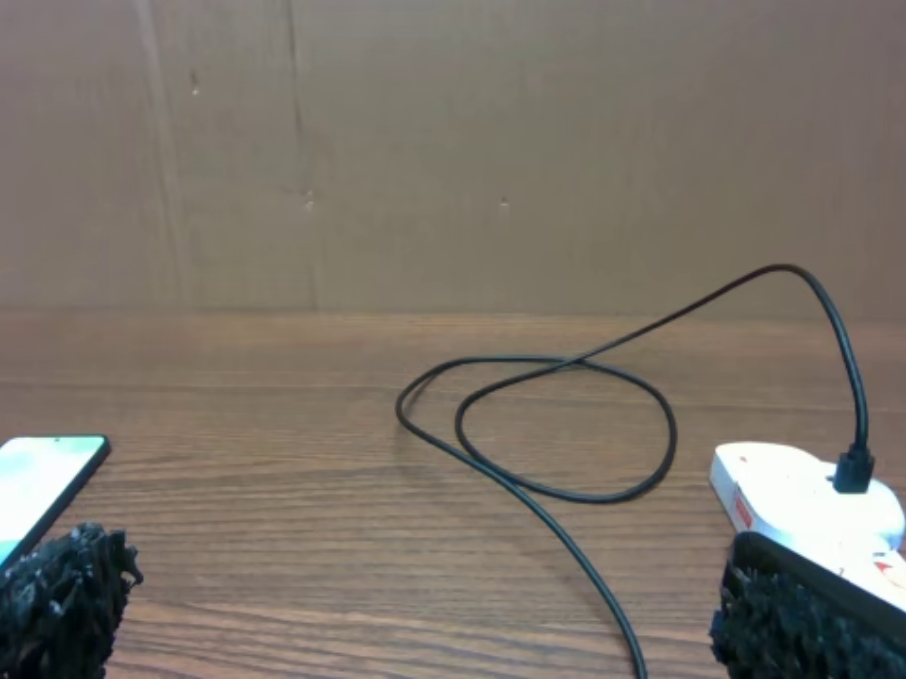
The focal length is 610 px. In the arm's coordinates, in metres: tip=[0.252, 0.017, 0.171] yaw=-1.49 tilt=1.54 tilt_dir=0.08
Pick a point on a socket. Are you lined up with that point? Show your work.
Socket: at (803, 485)
Going straight down, the gripper lands: below the picture
Error right in the picture ~ 0.187 m
Error up in the picture ~ 0.174 m
Picture right, in the arm's axes = (cos(yaw), sin(yaw)) = (cos(-1.49), sin(-1.49)) = (0.081, -0.997)
Picture up, in the arm's axes = (-sin(yaw), cos(yaw)) = (0.997, 0.081)
Move = error right * picture right + error up * picture up = 0.187 * (0.081, -0.997) + 0.174 * (0.997, 0.081) = (0.189, -0.172) m
New position = tip + move = (0.252, 0.017) + (0.189, -0.172) = (0.441, -0.155) m
Length of the move = sqrt(0.189**2 + (-0.172)**2) = 0.256 m
Lined up (within 0.02 m)? 0.256 >= 0.02, so no
